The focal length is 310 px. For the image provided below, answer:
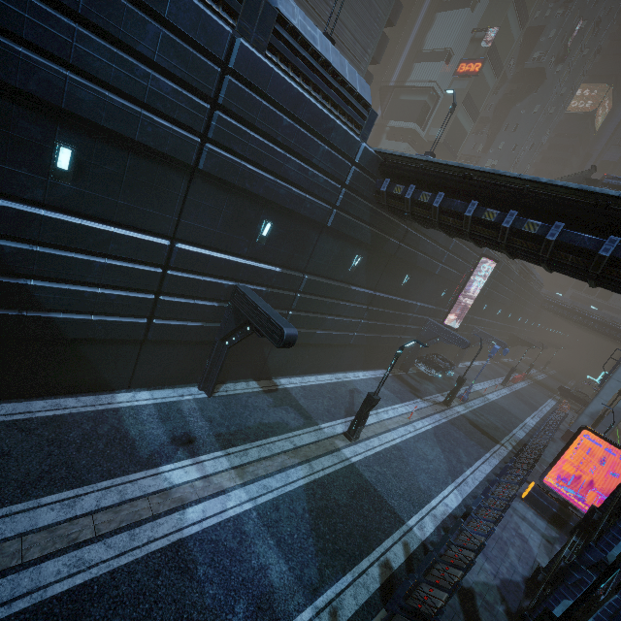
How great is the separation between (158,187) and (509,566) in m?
17.7

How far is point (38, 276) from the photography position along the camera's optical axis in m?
8.18

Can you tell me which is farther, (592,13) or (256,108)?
(592,13)

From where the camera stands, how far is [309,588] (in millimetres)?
7973

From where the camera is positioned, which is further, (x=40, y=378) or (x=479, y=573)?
(x=479, y=573)

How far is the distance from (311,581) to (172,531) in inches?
152

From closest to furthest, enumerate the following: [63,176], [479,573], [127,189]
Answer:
[63,176], [127,189], [479,573]

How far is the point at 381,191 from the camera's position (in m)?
13.7

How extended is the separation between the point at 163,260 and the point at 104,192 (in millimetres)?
2392

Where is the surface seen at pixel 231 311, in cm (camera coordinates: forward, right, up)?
(1203, -306, -6)

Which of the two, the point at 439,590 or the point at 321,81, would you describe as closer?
the point at 439,590

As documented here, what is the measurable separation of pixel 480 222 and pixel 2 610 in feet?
50.6

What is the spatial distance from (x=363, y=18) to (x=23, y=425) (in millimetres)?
29331

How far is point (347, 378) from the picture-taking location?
20375 mm

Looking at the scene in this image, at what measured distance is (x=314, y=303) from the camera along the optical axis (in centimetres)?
1555

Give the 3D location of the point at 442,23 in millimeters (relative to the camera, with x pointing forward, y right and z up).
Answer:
(39969, 17049, 36909)

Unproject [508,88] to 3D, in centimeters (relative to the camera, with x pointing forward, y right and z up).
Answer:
(5269, 3367, 3762)

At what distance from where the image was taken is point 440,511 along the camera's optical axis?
12.5m

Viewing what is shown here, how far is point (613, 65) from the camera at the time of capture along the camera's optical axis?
64.3 meters

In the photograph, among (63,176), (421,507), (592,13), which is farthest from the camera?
(592,13)

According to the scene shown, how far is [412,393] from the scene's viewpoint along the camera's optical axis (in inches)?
893

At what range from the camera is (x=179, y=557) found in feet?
24.4

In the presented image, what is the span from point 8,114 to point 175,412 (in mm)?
9485
